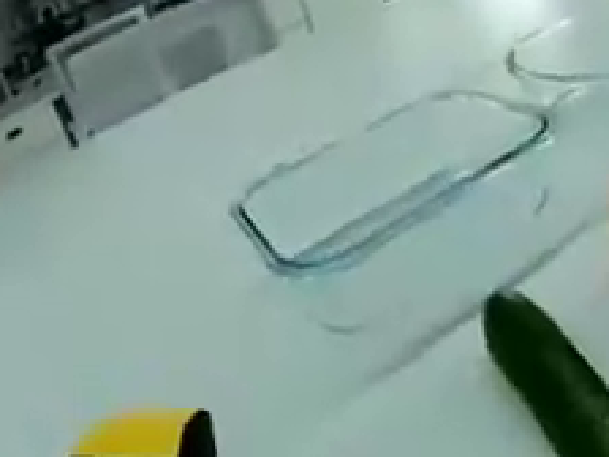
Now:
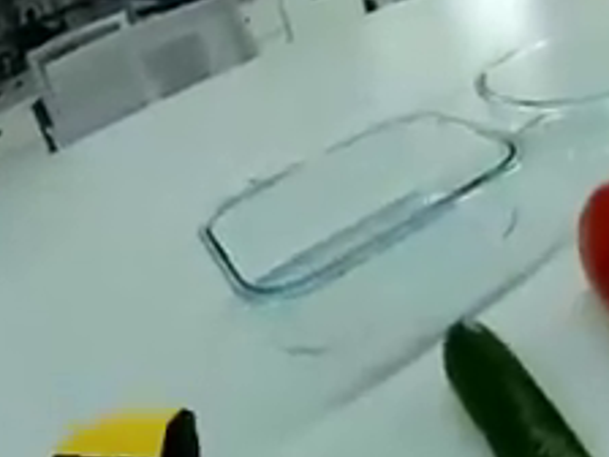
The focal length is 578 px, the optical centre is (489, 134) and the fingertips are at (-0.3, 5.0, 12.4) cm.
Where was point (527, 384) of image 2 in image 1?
[568, 351]
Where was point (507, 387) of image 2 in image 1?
[547, 355]
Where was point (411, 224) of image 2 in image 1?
[444, 199]
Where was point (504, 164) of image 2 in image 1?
[536, 138]
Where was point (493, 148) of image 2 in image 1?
[525, 122]
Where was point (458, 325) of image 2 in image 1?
[496, 295]
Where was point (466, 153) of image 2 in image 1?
[494, 130]
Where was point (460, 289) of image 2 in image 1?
[495, 263]
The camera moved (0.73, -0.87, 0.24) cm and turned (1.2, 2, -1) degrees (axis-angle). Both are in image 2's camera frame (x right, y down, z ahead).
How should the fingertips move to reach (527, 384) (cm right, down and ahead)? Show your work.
Match in image 1: (568, 351)
Lens distortion: too large to triangulate
Depth by eye ≈ 21.9 cm
Right of the camera ≈ 1.5 cm
Down from the camera ≈ 10.1 cm
Offset = (right, down, depth) - fingertips = (1.5, 10.1, 21.9) - (-0.3, 5.0, 12.4) = (1.8, 5.1, 9.5) cm
Between the fingers? no
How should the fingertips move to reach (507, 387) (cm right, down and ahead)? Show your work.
Match in image 1: (547, 355)
Lens distortion: too large to triangulate
Depth by eye ≈ 21.6 cm
Right of the camera ≈ 0.7 cm
Down from the camera ≈ 10.1 cm
Offset = (right, down, depth) - fingertips = (0.7, 10.1, 21.6) - (-0.3, 5.0, 12.4) = (1.0, 5.1, 9.2) cm
Between the fingers? no
